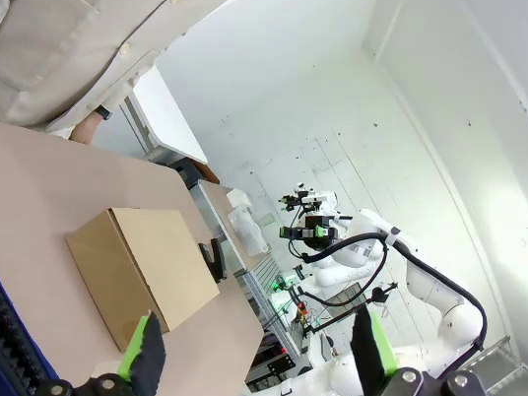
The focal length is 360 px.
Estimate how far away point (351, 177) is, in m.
3.17
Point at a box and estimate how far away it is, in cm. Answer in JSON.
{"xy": [141, 276], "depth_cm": 44.3}
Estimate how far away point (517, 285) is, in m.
2.44
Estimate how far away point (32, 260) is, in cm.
38.9
